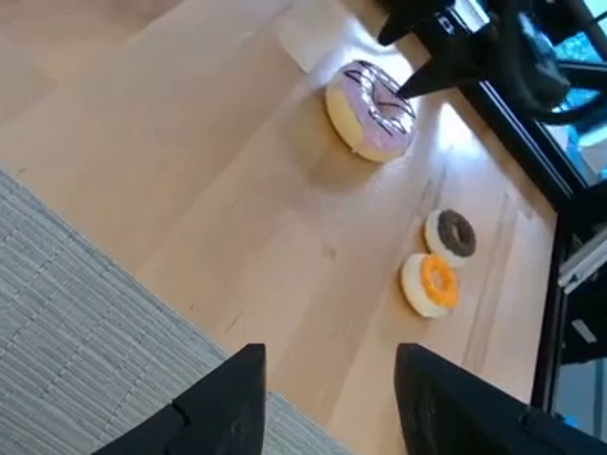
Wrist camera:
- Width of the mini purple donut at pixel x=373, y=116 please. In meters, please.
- 0.077 meters.
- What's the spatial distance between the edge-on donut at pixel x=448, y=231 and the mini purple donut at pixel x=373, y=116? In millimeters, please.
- 113 millimeters.
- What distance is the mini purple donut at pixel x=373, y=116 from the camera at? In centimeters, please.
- 36.9 centimeters.
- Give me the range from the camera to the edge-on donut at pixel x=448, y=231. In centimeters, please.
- 40.6 centimeters.
